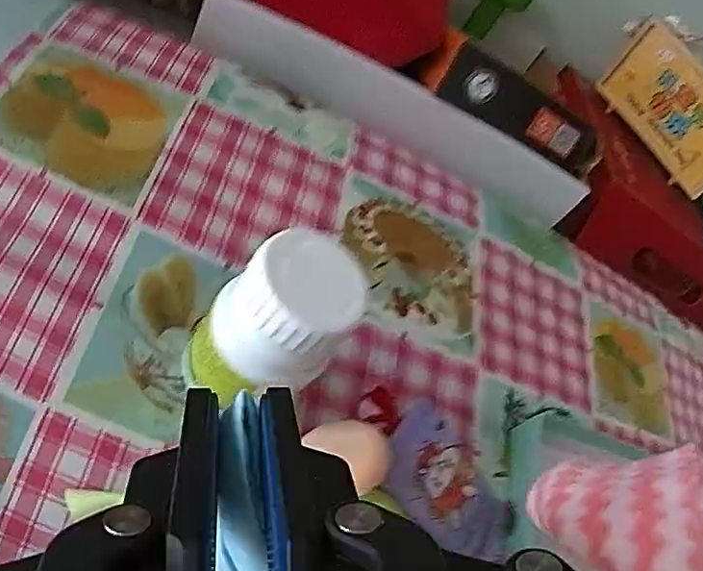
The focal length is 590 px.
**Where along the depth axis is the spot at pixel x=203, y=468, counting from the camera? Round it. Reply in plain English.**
About 9 centimetres from the camera.

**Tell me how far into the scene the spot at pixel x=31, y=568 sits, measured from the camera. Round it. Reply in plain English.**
Approximately 7 centimetres.

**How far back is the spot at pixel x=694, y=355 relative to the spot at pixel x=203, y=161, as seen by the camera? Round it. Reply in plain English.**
Looks like 21 centimetres.

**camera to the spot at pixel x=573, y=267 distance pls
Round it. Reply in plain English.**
Maybe 53 centimetres.

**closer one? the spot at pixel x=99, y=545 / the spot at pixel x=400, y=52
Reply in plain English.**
It's the spot at pixel x=99, y=545.

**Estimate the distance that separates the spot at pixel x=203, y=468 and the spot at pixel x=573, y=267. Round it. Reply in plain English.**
Just about 50 centimetres.

